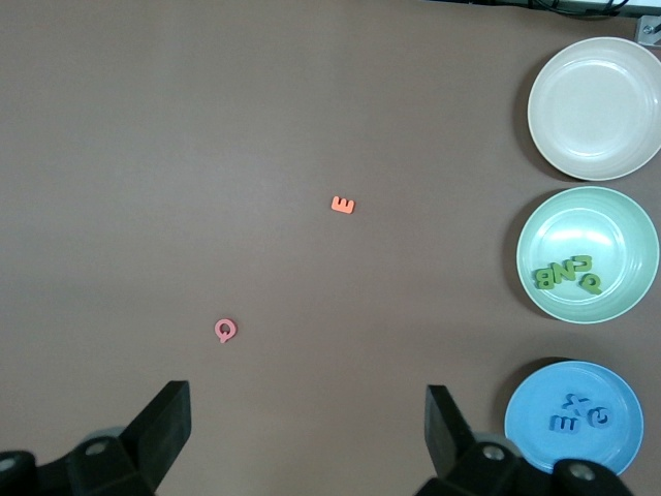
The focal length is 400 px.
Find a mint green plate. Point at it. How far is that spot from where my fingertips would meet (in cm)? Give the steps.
Where the fingertips would meet: pixel (308, 403), depth ≈ 16.4 cm
Mint green plate: pixel (597, 222), depth ≈ 58.4 cm
Forward = object depth − fingertip depth = 58.4 − 16.4 = 42.0 cm
Right of the fingertips ≈ 39.8 cm
Down from the fingertips ≈ -10.6 cm
Distance = √(forward² + right² + down²) = √(42.0² + 39.8² + (-10.6)²) = 58.8 cm
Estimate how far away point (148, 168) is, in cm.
62.8
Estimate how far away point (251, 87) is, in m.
0.610
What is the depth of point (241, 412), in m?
0.644
